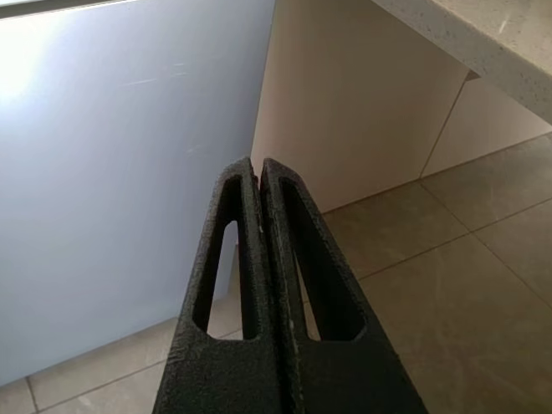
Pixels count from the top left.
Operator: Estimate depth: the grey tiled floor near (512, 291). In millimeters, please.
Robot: 1445 mm
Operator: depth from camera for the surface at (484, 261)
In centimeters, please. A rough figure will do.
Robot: 150 cm
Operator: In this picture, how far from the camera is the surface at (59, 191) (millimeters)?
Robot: 772 mm
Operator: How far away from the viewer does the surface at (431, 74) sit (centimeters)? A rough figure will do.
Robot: 123 cm
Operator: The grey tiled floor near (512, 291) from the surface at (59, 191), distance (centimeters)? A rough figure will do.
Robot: 115 cm
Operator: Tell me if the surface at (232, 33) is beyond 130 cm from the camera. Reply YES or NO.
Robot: NO
